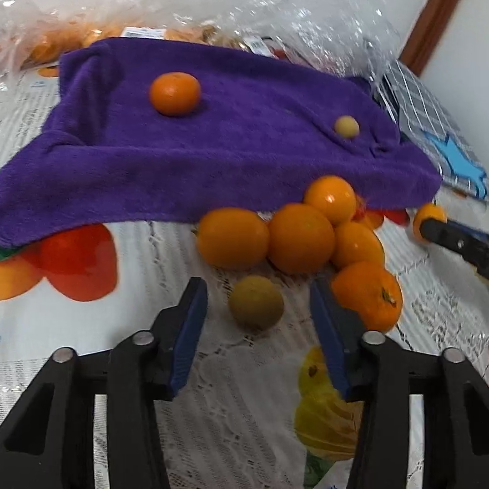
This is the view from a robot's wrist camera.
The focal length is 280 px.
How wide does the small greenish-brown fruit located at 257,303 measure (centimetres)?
I'd estimate 2.5 cm.
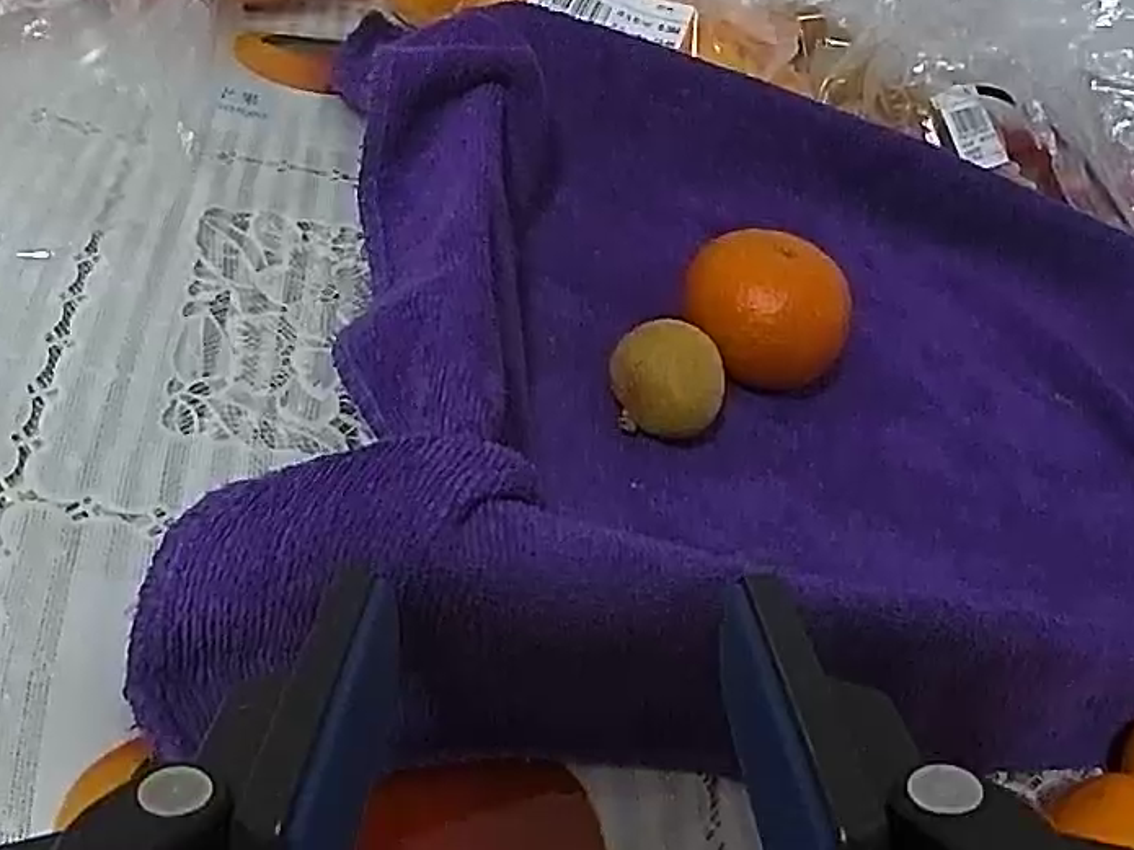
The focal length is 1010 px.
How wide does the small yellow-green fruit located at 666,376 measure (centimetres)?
I'd estimate 2.5 cm.
